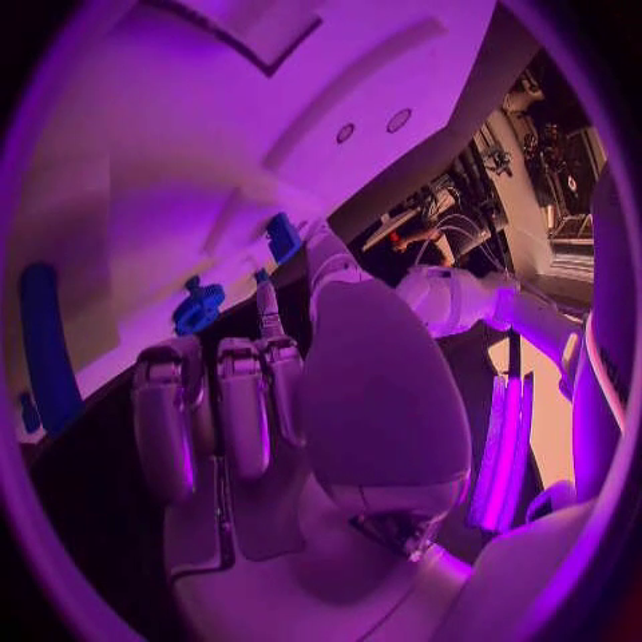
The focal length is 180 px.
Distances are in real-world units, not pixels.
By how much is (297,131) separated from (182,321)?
0.172 metres

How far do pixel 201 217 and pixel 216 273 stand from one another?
0.263 feet

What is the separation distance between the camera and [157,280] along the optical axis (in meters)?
0.092

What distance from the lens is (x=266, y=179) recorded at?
9.2 cm

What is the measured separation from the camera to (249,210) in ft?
0.330

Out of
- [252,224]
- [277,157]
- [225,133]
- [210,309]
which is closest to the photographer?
[225,133]

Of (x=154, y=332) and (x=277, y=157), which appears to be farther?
(x=154, y=332)

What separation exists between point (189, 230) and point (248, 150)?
0.050 metres

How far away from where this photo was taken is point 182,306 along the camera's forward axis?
0.492ft

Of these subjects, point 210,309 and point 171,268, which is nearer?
point 171,268

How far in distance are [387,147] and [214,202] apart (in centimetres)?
14.6

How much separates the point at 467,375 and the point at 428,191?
2111mm

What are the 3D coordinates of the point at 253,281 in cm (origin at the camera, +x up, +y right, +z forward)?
(5.0, -10.0, 27.5)

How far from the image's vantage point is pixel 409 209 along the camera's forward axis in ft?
4.117

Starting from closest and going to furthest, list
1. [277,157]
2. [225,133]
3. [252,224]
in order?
[225,133] → [277,157] → [252,224]

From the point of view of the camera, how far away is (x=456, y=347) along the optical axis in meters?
2.218

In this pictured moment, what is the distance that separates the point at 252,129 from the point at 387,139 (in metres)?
0.114

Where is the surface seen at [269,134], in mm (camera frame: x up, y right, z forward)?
(70, -22, 66)

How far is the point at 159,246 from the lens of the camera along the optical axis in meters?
0.073

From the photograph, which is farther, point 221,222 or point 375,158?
point 375,158

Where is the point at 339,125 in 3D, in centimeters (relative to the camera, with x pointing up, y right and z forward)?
(8.5, 1.3, 7.5)

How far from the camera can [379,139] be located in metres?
0.107

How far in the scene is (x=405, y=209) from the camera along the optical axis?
1.276m
